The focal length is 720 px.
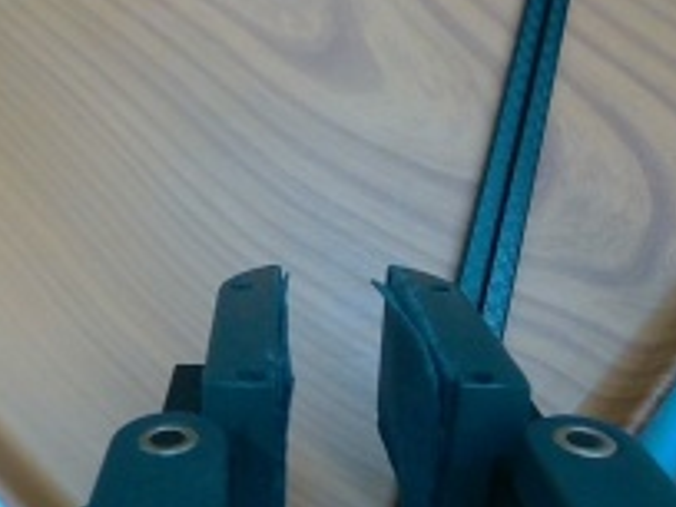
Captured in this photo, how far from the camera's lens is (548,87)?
17.9cm

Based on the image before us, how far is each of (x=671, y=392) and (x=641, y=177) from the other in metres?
0.06

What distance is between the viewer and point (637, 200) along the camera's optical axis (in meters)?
0.17

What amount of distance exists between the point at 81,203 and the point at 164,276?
2.5 centimetres

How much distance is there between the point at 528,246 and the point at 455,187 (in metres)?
0.02

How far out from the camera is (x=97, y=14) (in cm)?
17.5

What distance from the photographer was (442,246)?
0.16 metres

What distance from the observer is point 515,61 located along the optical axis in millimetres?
182

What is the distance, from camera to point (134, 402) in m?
0.14

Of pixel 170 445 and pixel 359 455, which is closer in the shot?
pixel 170 445

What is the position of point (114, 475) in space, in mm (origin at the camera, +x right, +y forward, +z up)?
(-20, 63, -20)

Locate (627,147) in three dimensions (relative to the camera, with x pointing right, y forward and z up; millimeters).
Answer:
(66, 175, 24)

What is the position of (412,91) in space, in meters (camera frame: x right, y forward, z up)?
(0.017, 0.175, 0.038)

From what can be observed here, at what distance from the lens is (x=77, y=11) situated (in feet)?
0.57

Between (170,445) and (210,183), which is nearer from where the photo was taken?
(170,445)

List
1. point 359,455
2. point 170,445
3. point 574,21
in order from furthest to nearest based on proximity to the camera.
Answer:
point 574,21 > point 359,455 > point 170,445

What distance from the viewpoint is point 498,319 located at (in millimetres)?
151

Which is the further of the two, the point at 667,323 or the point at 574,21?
the point at 574,21

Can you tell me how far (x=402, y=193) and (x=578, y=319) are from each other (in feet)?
0.15

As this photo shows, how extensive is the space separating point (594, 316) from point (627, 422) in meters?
0.03

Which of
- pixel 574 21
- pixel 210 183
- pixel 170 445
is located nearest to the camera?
pixel 170 445

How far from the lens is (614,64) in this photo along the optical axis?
0.18 m
